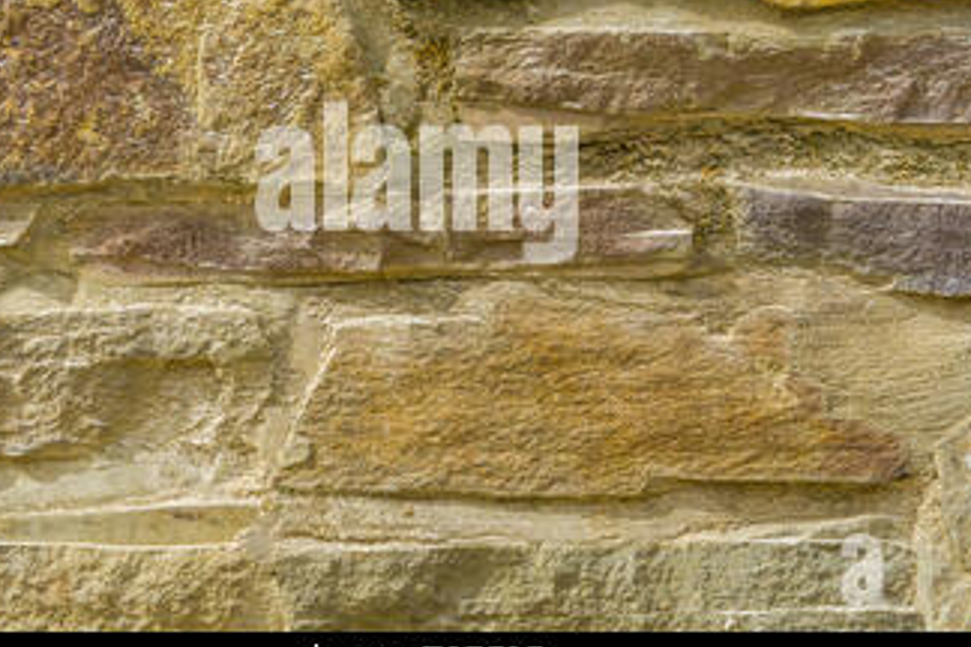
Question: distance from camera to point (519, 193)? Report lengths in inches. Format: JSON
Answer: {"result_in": 37}

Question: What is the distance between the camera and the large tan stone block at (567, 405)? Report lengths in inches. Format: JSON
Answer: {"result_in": 37}

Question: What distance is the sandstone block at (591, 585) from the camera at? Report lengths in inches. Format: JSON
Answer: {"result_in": 37}

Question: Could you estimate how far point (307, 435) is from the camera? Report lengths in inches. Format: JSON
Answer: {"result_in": 38}

